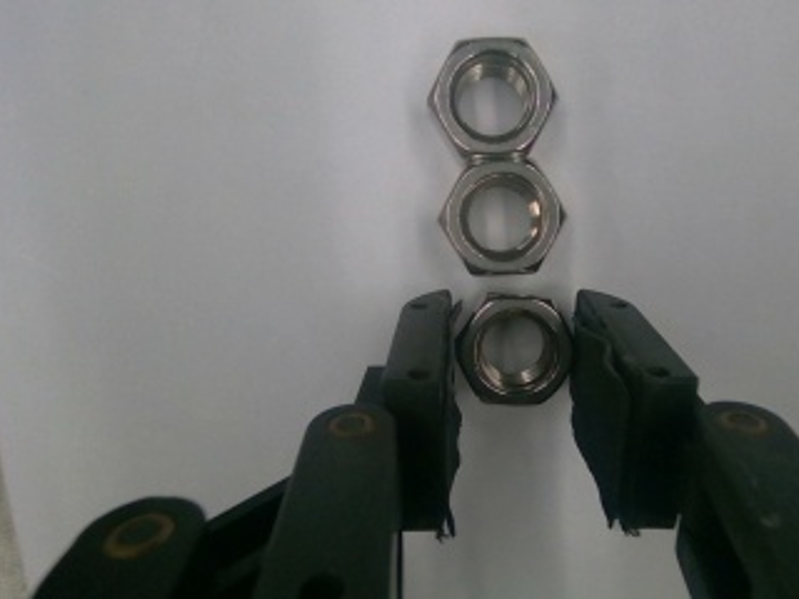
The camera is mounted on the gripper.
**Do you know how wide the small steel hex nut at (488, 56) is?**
To grasp the small steel hex nut at (488, 56), the gripper must open about 0.9 inches.

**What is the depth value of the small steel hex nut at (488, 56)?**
The depth at the small steel hex nut at (488, 56) is 3.8 inches.

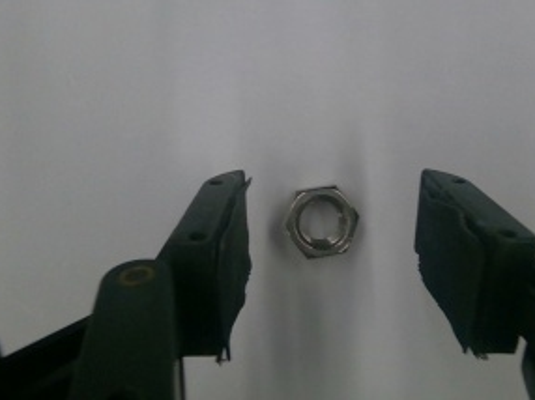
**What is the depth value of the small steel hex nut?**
The depth at the small steel hex nut is 4.8 inches.

